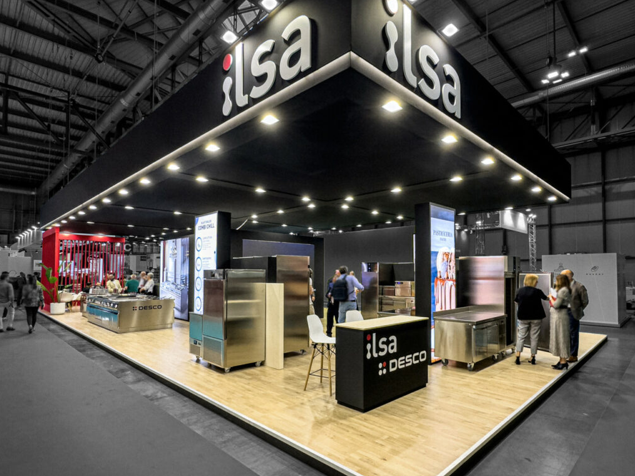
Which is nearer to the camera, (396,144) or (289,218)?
(396,144)

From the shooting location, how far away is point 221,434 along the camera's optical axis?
3775 mm

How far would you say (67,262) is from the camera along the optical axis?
45.2ft

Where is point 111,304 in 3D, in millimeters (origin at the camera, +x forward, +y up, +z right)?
(9383, -1544, -4878)

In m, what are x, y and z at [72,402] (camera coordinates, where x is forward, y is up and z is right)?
(4.58, -1.86, -2.80)

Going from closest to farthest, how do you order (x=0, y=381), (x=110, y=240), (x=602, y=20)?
(x=0, y=381) → (x=602, y=20) → (x=110, y=240)

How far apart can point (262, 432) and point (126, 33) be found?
8.97m

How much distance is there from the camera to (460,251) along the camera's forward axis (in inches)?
524

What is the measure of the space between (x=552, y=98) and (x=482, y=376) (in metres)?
9.95

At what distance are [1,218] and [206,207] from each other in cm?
2798

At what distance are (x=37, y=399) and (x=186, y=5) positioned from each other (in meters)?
8.27

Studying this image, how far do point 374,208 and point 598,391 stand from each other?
5.66m

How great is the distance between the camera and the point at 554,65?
324 inches

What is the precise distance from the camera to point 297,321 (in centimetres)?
701

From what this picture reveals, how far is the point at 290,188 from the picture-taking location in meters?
7.08

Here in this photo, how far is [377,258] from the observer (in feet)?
51.5

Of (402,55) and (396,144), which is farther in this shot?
(396,144)

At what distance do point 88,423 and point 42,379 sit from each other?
217 centimetres

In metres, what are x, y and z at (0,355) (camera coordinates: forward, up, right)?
(6.92, -2.02, -5.49)

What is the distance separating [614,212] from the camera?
671 inches

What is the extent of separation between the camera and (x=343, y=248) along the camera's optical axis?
55.1 ft

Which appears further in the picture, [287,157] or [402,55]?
[287,157]

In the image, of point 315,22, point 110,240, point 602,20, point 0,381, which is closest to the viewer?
point 315,22
